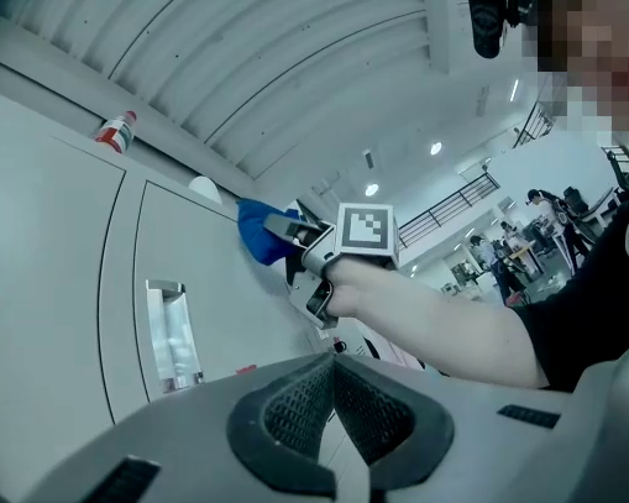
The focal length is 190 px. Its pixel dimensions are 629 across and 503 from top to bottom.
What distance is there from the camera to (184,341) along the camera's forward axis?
15.0 cm

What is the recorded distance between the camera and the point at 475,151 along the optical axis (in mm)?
4349

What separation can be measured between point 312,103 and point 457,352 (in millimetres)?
1522

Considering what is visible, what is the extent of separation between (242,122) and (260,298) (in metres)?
1.287

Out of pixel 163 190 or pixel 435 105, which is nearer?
pixel 163 190

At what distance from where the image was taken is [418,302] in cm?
16.7

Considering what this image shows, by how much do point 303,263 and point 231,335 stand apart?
0.121 m

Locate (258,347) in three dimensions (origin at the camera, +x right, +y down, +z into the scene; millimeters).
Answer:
(-74, 124, 221)

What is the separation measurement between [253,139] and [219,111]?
30.9 centimetres

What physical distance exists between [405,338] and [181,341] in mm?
220

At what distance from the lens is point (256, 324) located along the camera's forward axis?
0.244 metres

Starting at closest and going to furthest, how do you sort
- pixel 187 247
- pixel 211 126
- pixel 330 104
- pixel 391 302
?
pixel 391 302 < pixel 187 247 < pixel 211 126 < pixel 330 104

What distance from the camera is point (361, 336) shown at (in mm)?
561

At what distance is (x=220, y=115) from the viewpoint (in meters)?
0.981

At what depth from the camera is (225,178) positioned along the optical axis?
120.2 centimetres

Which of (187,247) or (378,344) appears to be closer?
(187,247)

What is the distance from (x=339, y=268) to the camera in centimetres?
20.2

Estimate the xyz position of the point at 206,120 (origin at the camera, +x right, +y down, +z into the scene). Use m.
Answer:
(-0.675, -0.816, 0.966)

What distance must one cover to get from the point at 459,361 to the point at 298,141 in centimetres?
158.5

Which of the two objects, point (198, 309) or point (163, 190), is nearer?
point (198, 309)

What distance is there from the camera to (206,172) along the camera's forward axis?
110.6 cm

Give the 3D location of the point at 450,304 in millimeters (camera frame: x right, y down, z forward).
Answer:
(140, 54, 159)

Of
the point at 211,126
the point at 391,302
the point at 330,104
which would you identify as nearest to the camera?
the point at 391,302
